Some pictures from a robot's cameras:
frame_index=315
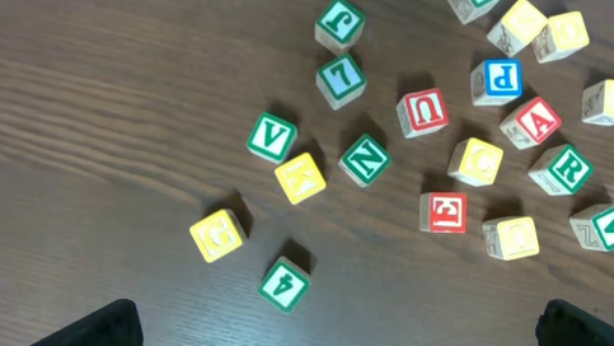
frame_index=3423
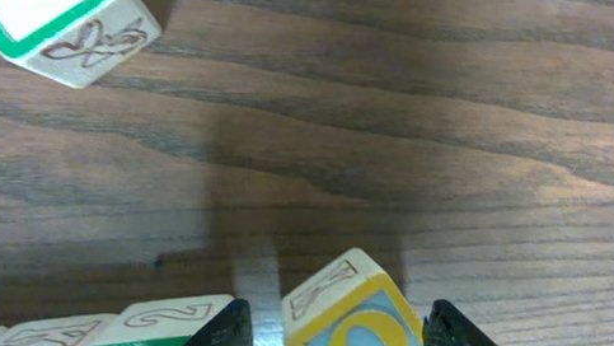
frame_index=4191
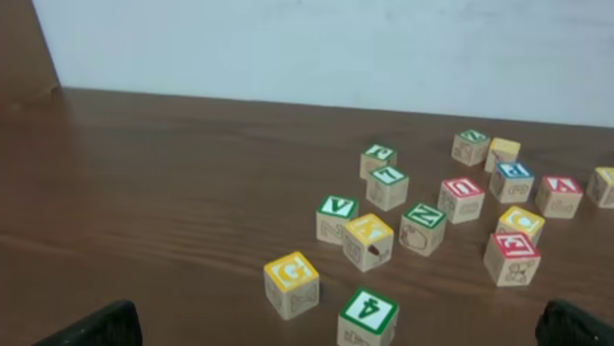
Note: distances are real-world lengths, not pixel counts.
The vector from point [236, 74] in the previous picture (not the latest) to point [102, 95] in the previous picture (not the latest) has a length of 38 mm.
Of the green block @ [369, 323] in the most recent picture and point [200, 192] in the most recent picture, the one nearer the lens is the green block @ [369, 323] in the most recent picture.
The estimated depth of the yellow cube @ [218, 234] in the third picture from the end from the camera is 312 mm.
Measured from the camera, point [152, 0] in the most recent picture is 600 mm away.
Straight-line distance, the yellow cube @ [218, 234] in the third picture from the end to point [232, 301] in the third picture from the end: 63 mm.
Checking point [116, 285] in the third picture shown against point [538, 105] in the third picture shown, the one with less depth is point [116, 285] in the third picture shown.
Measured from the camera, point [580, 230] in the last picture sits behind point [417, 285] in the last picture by 50 mm.
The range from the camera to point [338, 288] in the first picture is 337 mm.
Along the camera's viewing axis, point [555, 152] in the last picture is 497 mm out.
